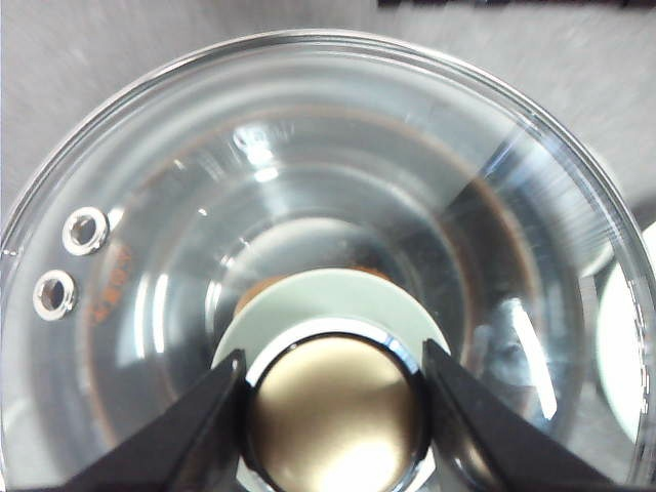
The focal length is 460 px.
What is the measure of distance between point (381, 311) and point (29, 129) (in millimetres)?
333

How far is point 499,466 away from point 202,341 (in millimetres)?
229

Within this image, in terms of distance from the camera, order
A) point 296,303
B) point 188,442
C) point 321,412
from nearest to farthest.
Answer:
1. point 188,442
2. point 321,412
3. point 296,303

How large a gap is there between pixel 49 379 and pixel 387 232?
18.8 cm

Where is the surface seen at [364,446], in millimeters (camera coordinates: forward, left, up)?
(88, -4, -38)

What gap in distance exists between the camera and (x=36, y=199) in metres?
0.164

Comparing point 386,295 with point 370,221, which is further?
point 370,221

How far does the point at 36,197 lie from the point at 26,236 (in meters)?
0.014

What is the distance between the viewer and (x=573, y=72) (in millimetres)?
356

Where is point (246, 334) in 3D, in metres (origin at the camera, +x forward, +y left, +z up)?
(0.113, 0.023, -0.022)

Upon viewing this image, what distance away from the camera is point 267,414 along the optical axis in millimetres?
90

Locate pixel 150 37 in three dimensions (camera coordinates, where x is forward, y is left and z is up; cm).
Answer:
(33.7, 13.7, 15.0)

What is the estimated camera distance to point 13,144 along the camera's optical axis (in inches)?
13.04

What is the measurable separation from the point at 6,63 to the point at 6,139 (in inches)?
2.23

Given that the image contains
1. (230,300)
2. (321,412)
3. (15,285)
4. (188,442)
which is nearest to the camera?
(188,442)

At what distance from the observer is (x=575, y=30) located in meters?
0.358

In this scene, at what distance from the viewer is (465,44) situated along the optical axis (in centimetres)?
35.5

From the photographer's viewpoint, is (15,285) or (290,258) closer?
(15,285)

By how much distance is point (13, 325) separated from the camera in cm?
16.3

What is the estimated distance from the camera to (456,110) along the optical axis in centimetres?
18.4

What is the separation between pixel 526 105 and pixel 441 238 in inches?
4.32

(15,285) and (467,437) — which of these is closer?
(467,437)

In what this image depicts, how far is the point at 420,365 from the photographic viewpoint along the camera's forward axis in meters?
0.101
